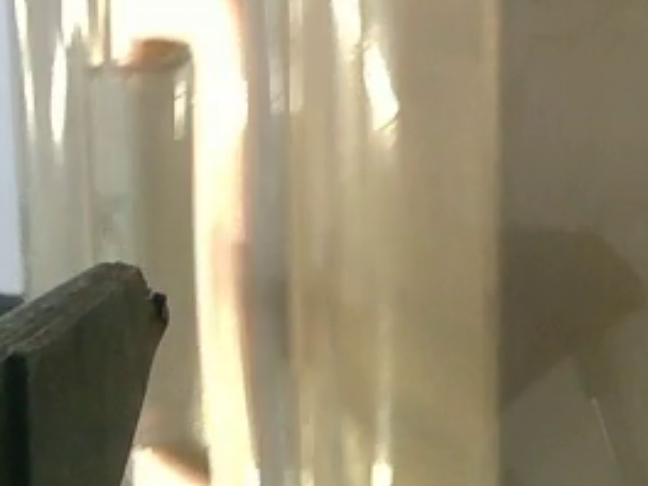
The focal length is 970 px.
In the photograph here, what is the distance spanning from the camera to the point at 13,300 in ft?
1.428

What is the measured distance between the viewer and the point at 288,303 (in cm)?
14.8

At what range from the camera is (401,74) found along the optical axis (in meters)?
0.131

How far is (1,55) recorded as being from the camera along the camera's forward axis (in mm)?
726

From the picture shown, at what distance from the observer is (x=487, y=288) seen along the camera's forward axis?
0.136 meters

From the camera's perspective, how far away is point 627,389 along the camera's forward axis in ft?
0.487

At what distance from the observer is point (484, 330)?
13.7 centimetres

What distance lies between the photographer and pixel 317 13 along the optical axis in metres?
0.134

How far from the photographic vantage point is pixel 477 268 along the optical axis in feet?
0.445
